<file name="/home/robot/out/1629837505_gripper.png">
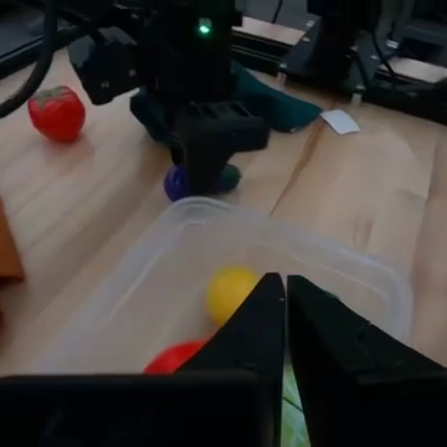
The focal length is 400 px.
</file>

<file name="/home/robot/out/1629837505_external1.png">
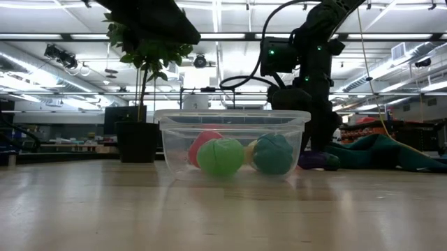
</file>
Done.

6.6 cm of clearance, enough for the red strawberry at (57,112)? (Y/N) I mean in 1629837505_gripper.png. Y.
